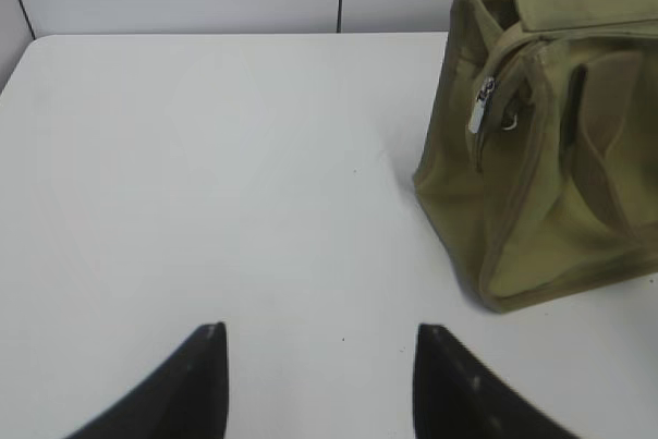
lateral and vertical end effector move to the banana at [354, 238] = Not in frame.
tape measure pixel = No tape measure in view.
gripper translation to the zipper at [478, 116] = 11 cm right, 1 cm up, 26 cm forward.
